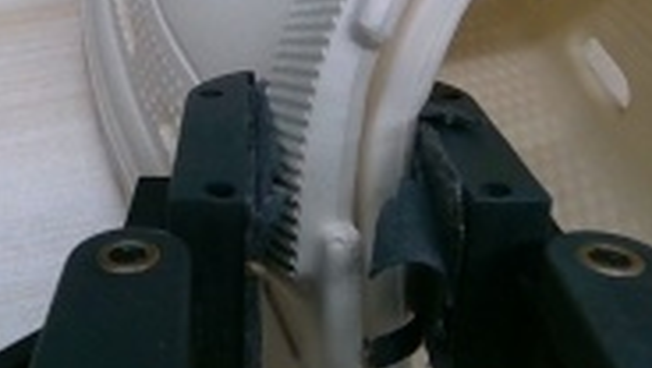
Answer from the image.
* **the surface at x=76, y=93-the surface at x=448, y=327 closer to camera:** the surface at x=448, y=327
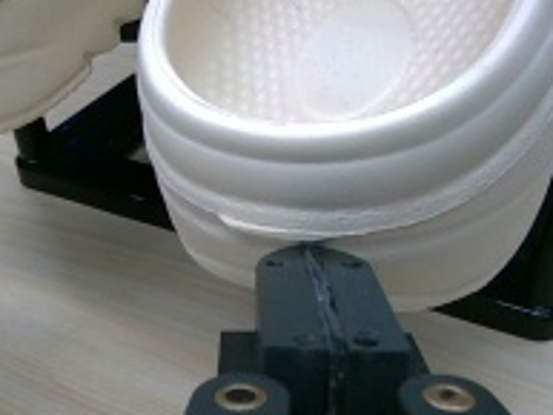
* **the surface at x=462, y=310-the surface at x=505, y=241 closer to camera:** the surface at x=505, y=241
